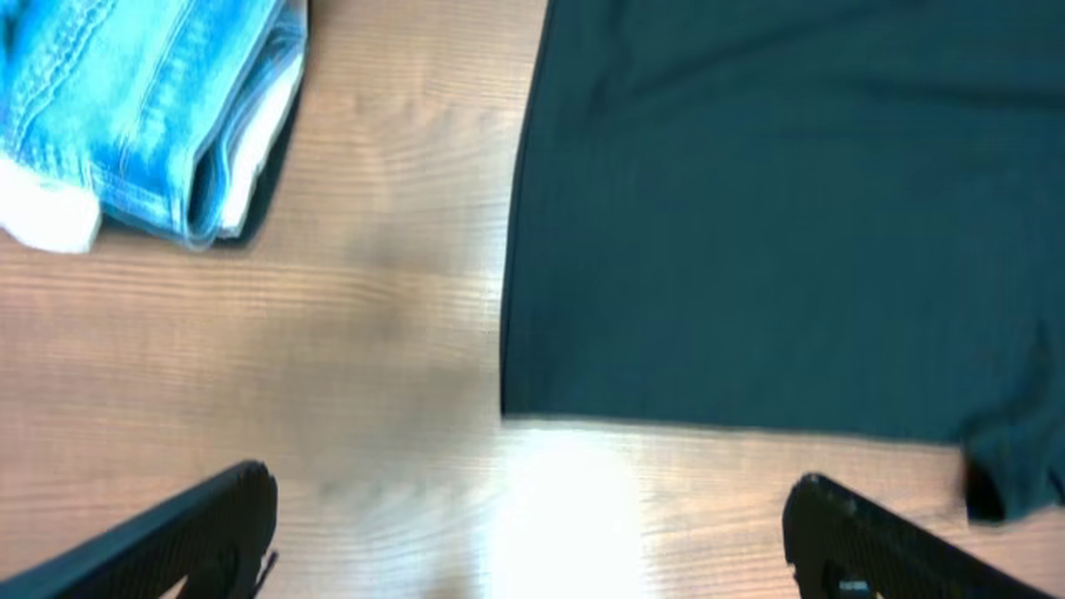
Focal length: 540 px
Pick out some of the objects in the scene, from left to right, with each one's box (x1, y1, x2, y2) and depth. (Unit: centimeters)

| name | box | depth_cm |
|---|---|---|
| folded blue denim jeans | [0, 0, 306, 248] | 26.7 |
| white cloth | [220, 55, 305, 238] | 32.8 |
| dark green cloth | [503, 0, 1065, 519] | 41.9 |

